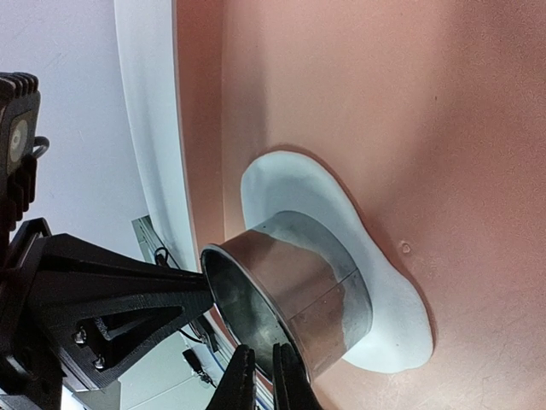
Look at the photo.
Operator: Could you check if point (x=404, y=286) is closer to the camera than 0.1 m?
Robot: yes
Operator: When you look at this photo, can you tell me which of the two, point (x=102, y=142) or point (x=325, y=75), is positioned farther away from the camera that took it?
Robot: point (x=102, y=142)
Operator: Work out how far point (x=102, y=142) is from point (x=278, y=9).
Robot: about 0.448 m
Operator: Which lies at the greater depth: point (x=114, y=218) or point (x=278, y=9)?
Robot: point (x=114, y=218)
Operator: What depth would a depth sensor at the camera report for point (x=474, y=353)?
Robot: about 0.067 m
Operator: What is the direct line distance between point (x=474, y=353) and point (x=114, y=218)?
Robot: about 0.578 m
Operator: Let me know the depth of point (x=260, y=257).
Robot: about 0.096 m
